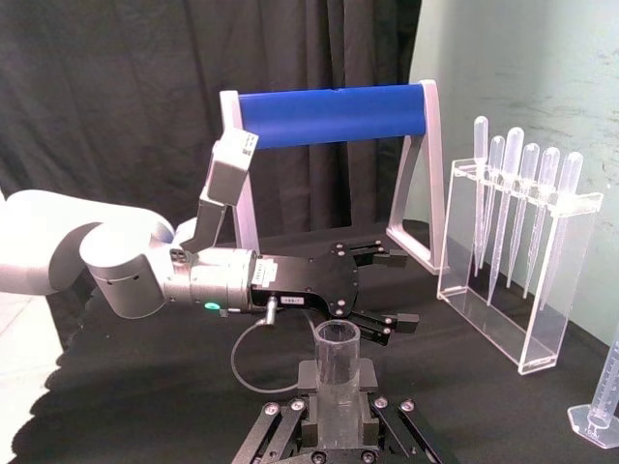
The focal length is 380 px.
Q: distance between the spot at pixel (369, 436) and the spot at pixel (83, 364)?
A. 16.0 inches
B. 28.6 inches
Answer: A
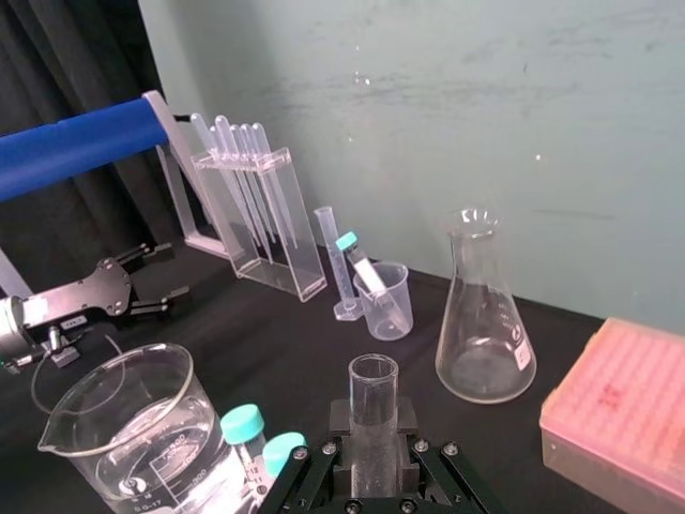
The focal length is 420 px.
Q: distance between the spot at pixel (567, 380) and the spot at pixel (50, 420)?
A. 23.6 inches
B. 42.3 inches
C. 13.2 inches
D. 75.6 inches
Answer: C
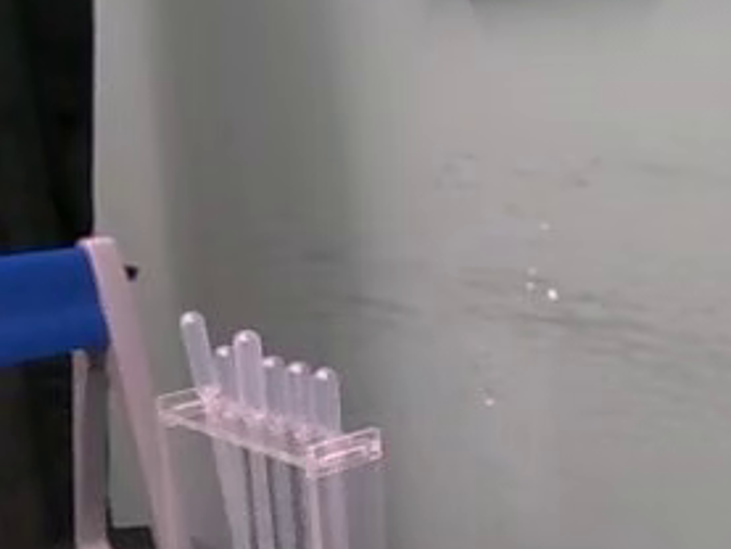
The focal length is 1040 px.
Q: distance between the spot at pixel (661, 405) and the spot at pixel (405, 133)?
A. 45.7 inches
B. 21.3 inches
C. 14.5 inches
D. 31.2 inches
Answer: C
